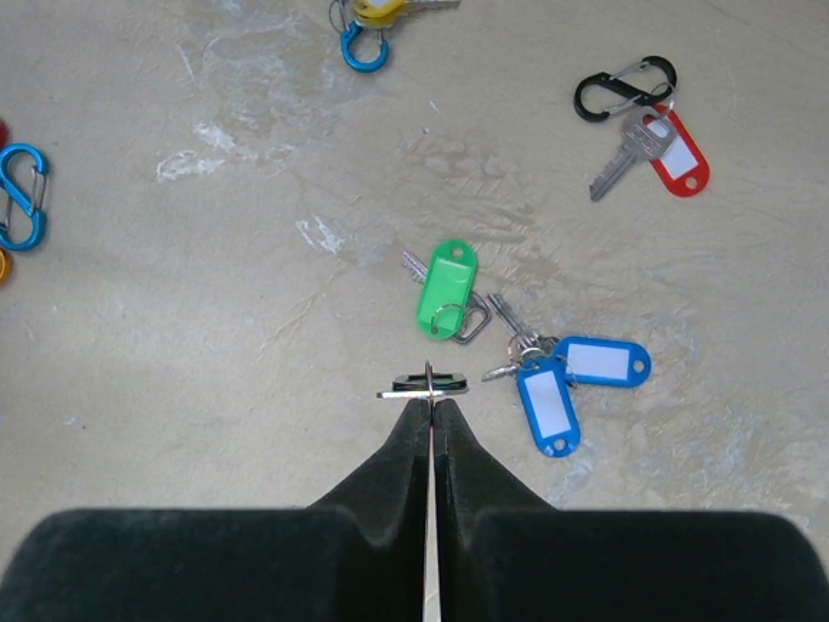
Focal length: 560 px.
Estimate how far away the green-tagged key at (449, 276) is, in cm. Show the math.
True size: about 4.8 cm
Edge pixels: (434, 337), (459, 240)
Size in pixels = sqrt((459 - 434)^2 + (337 - 240)^2) = 100 px
Distance from the camera = focal length * true size / size in pixels = 560 * 4.8 / 100 = 26.9 cm
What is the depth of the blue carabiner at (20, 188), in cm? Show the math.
True size: about 5.2 cm
Edge pixels: (18, 251), (23, 144)
Size in pixels = sqrt((23 - 18)^2 + (251 - 144)^2) = 107 px
Distance from the camera = focal length * true size / size in pixels = 560 * 5.2 / 107 = 27.2 cm
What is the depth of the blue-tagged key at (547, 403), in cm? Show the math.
True size: about 4.8 cm
Edge pixels: (536, 358), (561, 456)
Size in pixels = sqrt((561 - 536)^2 + (456 - 358)^2) = 101 px
Distance from the camera = focal length * true size / size in pixels = 560 * 4.8 / 101 = 26.6 cm
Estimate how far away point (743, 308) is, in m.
0.274
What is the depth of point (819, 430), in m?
0.273
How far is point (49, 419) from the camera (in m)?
0.270
